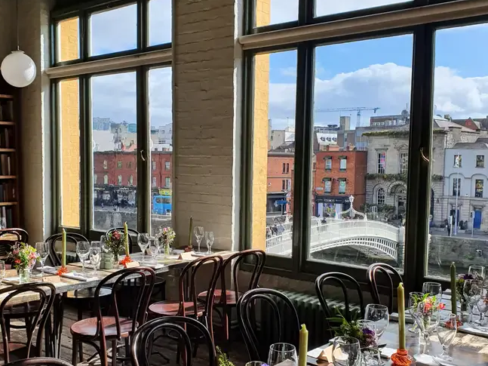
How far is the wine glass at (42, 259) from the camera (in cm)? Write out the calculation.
Edges: (39, 242), (42, 276)
Actual size ≈ 25.5 cm
Size in the image = √((42 − 39)² + (276 − 242)²) = 34 px
Focal length ≈ 570 px
Depth = focal length × actual size ÷ size in the image = 570 × 25.5 ÷ 34 = 427.5 cm
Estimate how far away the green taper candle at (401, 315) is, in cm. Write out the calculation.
Edges: (400, 282), (401, 349)
Actual size ≈ 27.7 cm
Size in the image = √((401 − 400)² + (349 − 282)²) = 67 px
Depth = focal length × actual size ÷ size in the image = 570 × 27.7 ÷ 67 = 235.7 cm
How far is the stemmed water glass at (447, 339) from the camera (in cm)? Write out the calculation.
Edges: (453, 313), (440, 357)
Actual size ≈ 18.7 cm
Size in the image = √((453 − 440)² + (357 − 313)²) = 46 px
Depth = focal length × actual size ÷ size in the image = 570 × 18.7 ÷ 46 = 231.7 cm
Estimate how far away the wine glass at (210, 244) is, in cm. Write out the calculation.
Edges: (209, 231), (210, 254)
Actual size ≈ 20.1 cm
Size in the image = √((210 − 209)² + (254 − 231)²) = 23 px
Depth = focal length × actual size ÷ size in the image = 570 × 20.1 ÷ 23 = 498.1 cm
